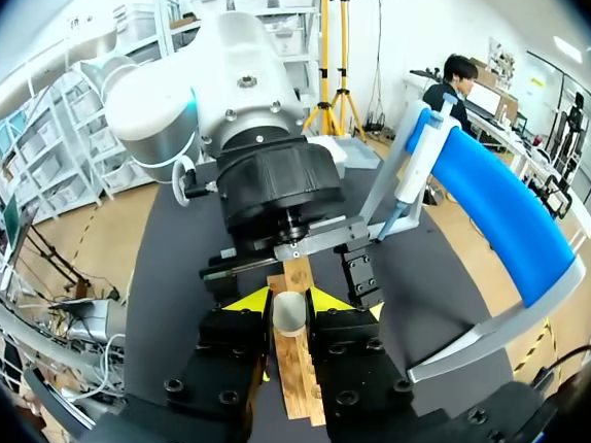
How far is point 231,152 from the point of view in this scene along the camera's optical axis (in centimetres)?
14.0

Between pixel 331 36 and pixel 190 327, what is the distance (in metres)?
2.408

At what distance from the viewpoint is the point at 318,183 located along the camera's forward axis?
95 millimetres

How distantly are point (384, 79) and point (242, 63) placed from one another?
266.5cm

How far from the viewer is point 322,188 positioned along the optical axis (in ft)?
0.314

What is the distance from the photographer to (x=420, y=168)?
218mm

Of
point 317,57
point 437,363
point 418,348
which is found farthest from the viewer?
point 317,57

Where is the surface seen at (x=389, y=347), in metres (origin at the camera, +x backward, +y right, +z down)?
(-0.274, 0.147, 0.198)

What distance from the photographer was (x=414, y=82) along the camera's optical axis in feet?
5.378

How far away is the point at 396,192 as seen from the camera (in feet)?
0.830

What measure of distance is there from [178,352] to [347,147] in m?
0.665

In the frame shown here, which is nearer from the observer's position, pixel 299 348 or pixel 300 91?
pixel 299 348

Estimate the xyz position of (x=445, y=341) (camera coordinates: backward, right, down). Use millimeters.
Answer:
(-259, 252, 206)

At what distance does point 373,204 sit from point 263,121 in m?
0.258

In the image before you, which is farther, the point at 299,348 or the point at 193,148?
the point at 193,148

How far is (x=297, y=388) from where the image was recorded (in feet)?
0.771

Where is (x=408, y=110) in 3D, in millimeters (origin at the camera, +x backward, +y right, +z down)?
(-243, 158, -151)

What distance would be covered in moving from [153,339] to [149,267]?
16.5 cm

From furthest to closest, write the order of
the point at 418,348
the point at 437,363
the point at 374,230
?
the point at 374,230, the point at 418,348, the point at 437,363

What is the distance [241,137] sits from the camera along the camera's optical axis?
15.1cm

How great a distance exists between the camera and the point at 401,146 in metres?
0.266

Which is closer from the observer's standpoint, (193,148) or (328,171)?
(328,171)

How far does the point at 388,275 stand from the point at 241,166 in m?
0.353
